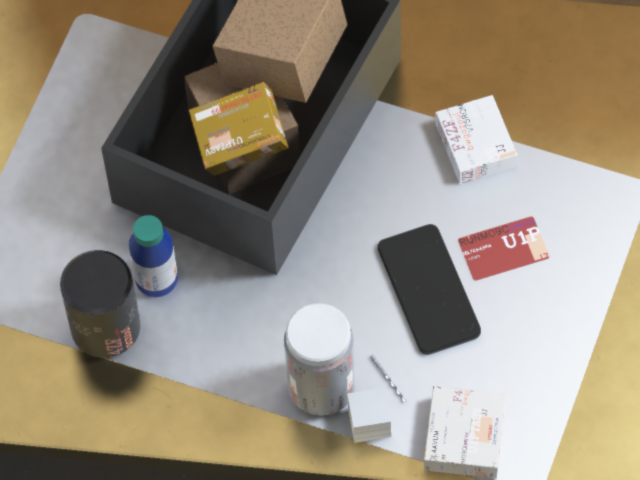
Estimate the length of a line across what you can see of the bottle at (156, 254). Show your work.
Actual span ≈ 4.5 cm
Opposite edges: (131, 259), (173, 252)
Span in the image = √((173 - 131)² + (259 - 252)²) = 43 px
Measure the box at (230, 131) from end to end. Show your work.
Actual span ≈ 8.9 cm
Opposite edges: (198, 143), (278, 114)
Span in the image = √((278 - 198)² + (143 - 114)²) = 85 px
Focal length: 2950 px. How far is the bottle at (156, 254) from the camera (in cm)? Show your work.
Distance from the camera = focal length × actual span / span in the image = 2950 × 4.5 / 43 = 308.7 cm
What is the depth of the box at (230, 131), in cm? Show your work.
Distance from the camera = focal length × actual span / span in the image = 2950 × 8.9 / 85 = 308.9 cm
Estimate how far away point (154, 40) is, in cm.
326.6
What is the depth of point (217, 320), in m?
3.102
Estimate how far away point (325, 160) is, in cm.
312.0
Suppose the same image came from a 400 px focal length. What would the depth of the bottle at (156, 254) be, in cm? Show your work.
Distance from the camera = focal length × actual span / span in the image = 400 × 4.5 / 43 = 41.9 cm
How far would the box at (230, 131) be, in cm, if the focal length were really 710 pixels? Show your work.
Distance from the camera = focal length × actual span / span in the image = 710 × 8.9 / 85 = 74.3 cm
